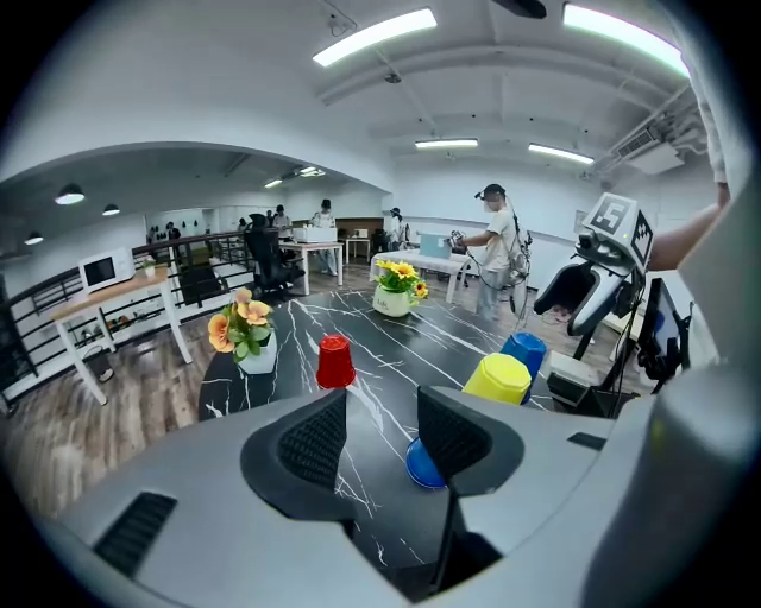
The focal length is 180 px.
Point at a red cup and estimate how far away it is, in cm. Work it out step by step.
Position in the image: (337, 372)
Endpoints: (319, 361), (351, 361)
Span in the image = 351 - 319 = 32 px
Real span ~ 5.4 cm
Distance from the camera = focal length * real span / span in the image = 180 * 5.4 / 32 = 30.4 cm
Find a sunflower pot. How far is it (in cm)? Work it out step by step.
Position in the image: (392, 304)
Endpoints: (373, 297), (410, 307)
Span in the image = sqrt((410 - 373)**2 + (307 - 297)**2) = 38 px
Real span ~ 12.5 cm
Distance from the camera = focal length * real span / span in the image = 180 * 12.5 / 38 = 59.2 cm
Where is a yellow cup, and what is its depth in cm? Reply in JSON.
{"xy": [501, 377], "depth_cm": 13.0}
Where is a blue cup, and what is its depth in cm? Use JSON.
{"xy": [524, 347], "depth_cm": 17.2}
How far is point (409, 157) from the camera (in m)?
4.207
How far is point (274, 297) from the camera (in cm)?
229.2
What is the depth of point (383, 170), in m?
4.180
